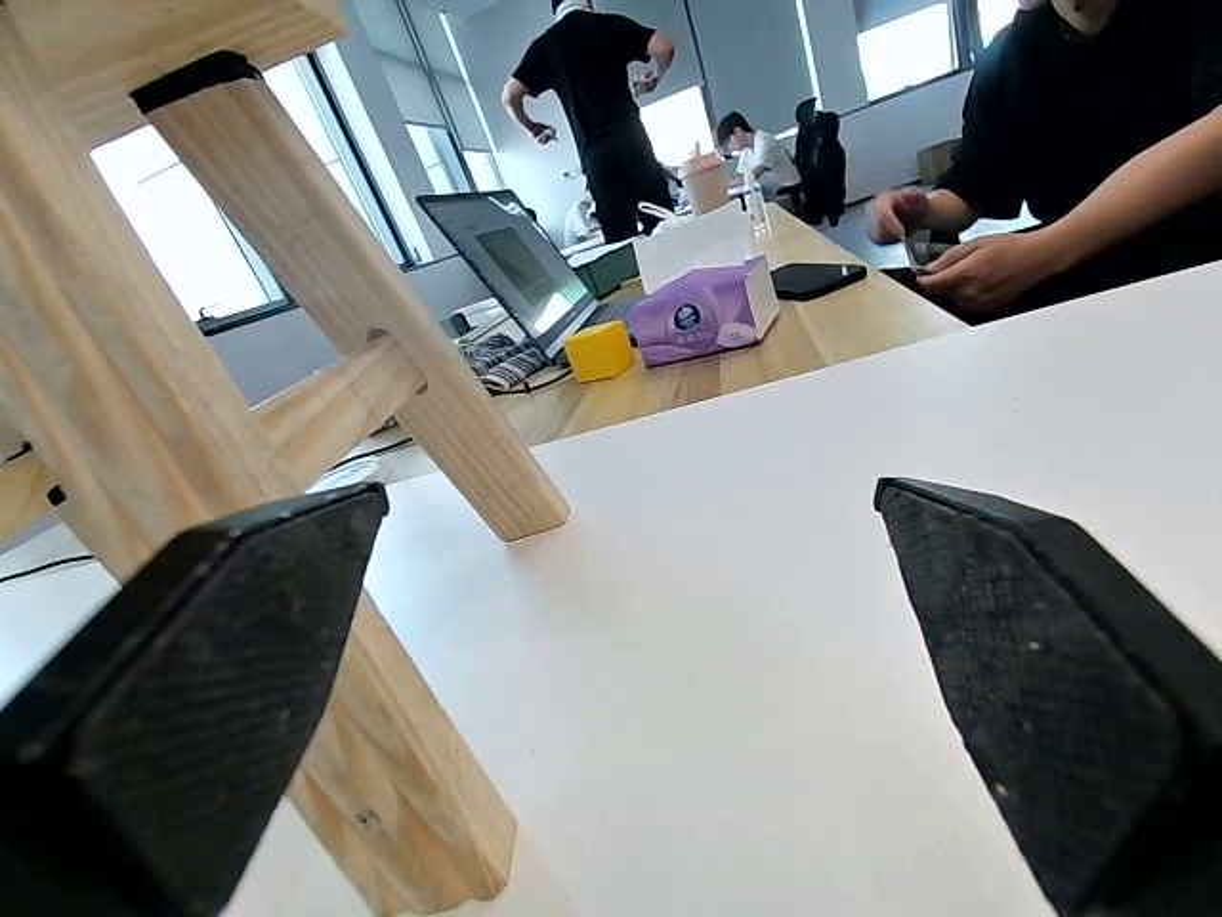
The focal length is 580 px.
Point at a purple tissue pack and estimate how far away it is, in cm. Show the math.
Position in the image: (711, 310)
Opposite edges: (693, 271), (711, 353)
Span in pixels = sqrt((711 - 693)^2 + (353 - 271)^2) = 84 px
Physical span: about 8.1 cm
Distance = focal length * physical span / span in pixels = 580 * 8.1 / 84 = 55.9 cm
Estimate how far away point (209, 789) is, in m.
0.061
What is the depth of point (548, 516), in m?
0.303
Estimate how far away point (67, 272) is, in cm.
10.3
